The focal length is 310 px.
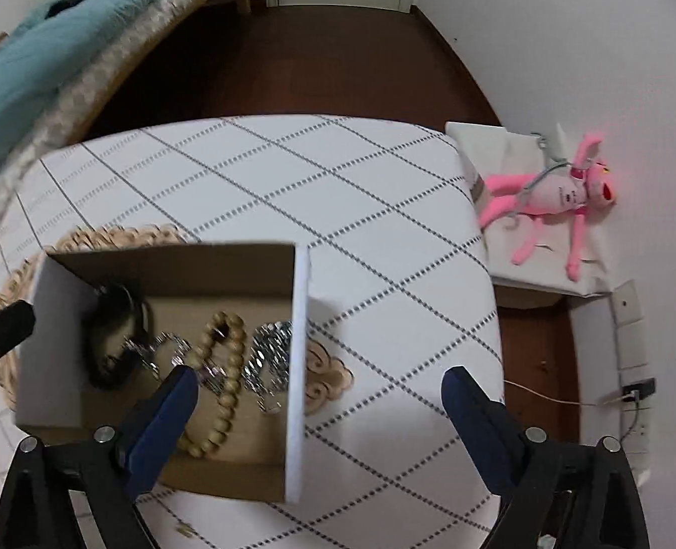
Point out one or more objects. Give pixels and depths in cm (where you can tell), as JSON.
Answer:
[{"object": "wooden bead string", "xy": [226, 383]}, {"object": "silver chain", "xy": [271, 348]}, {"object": "pink plush toy", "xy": [552, 198], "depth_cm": 51.8}, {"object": "open cardboard box", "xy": [299, 373], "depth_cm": 12.1}, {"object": "black band", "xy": [114, 343]}, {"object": "table", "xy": [372, 193], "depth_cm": 24.7}]

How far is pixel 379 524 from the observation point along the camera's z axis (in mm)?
150

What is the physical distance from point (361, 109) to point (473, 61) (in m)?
0.57

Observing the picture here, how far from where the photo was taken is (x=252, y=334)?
7.59 inches

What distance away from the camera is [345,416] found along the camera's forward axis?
7.05 inches

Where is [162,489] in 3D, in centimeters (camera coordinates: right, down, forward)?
(-11.6, 14.5, 14.5)

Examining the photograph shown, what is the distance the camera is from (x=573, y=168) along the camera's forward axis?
19.03 inches

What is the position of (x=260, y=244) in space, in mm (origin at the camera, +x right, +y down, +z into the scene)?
(-37, -14, 144)

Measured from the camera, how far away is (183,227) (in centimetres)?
22.4

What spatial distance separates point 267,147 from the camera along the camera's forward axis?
26.1cm

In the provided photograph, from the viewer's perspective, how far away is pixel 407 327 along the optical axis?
204 mm

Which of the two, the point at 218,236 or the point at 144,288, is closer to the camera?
the point at 144,288

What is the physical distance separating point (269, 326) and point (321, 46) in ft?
4.71

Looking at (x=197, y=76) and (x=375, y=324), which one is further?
(x=197, y=76)

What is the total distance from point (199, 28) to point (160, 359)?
1966 millimetres

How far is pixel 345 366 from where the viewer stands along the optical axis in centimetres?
19.2

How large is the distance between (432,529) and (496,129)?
78.2 centimetres

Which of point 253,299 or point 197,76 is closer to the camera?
point 253,299
